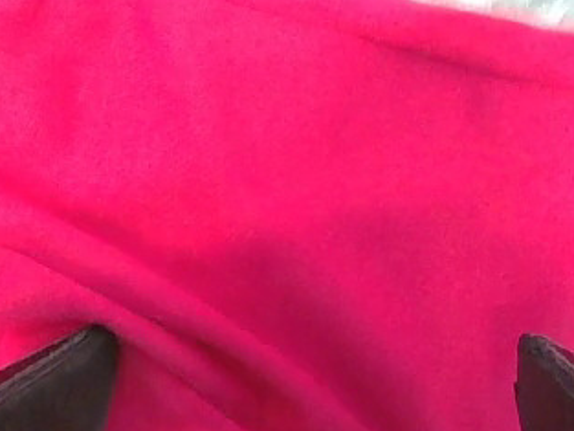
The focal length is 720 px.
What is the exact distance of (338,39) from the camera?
0.161 m

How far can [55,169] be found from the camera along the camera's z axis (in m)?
0.149

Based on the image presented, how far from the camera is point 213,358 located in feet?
0.512

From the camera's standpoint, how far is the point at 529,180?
0.172 m

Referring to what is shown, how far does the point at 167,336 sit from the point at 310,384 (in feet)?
0.110

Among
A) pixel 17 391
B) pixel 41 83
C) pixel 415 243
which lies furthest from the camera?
pixel 415 243

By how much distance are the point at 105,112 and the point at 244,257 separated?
4.1 centimetres

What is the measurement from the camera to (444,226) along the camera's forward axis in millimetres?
167

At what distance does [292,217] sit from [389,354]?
3.9 centimetres

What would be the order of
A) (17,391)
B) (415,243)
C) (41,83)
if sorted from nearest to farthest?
(17,391) < (41,83) < (415,243)

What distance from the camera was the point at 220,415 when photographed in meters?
0.157

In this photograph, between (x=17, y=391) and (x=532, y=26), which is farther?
(x=532, y=26)

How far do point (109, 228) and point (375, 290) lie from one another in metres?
0.060

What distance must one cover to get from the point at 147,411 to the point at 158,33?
80mm

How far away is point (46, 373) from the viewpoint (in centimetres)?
12.0

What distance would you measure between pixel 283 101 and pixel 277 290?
0.135ft

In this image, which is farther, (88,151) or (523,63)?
(523,63)

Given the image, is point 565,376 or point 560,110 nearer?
point 565,376

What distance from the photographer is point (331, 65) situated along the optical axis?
0.528 feet

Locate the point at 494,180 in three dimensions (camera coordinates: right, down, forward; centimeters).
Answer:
(5.0, -0.8, 17.0)

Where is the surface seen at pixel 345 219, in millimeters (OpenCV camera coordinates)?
(13, 1, 162)

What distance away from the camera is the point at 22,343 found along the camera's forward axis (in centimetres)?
14.9

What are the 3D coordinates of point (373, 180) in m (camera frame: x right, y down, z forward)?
(0.020, -0.008, 0.164)
